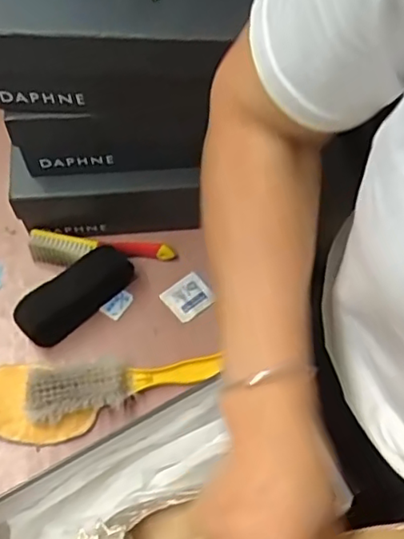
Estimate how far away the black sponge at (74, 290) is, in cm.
63.7
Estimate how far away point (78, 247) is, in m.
0.655
